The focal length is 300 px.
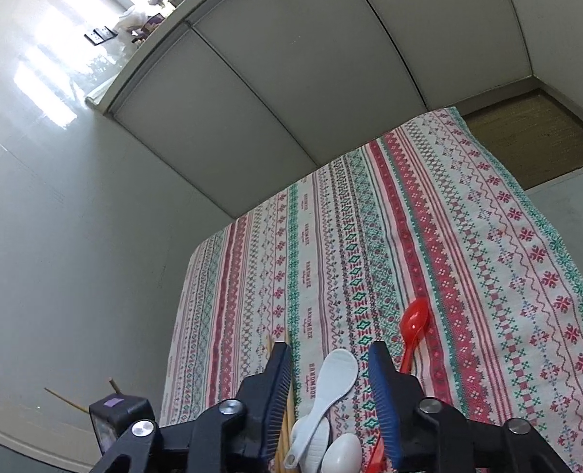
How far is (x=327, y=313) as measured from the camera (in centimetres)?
33.8

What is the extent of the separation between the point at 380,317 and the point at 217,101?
795mm

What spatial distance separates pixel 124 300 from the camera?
0.67 meters

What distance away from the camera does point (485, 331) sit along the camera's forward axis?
21.1 centimetres

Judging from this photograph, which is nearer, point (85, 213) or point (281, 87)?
point (85, 213)

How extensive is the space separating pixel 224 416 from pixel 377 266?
0.29 m

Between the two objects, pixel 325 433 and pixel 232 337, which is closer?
pixel 325 433

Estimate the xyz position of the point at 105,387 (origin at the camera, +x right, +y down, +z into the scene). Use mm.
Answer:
(-437, 317, 519)

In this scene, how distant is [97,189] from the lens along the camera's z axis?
714mm

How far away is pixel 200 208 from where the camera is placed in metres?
1.06

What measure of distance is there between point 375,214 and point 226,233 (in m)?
0.34

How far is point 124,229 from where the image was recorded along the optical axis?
75.2 centimetres

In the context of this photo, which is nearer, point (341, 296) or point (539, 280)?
point (539, 280)

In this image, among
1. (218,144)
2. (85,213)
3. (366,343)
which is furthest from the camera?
(218,144)

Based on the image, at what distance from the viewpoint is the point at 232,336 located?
42.3 cm

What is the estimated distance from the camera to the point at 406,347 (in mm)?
250

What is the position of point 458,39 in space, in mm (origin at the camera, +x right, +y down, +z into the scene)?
(436, -585, 616)

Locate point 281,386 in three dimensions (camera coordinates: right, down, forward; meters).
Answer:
(-0.004, 0.050, 0.091)

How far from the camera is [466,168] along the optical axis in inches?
12.70

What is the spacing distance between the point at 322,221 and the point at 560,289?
1.070ft

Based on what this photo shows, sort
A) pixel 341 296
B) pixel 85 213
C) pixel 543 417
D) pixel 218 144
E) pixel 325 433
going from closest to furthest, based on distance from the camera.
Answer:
pixel 543 417 < pixel 325 433 < pixel 341 296 < pixel 85 213 < pixel 218 144

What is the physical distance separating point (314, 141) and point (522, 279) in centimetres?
80.5

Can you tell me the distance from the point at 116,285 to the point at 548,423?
842 millimetres
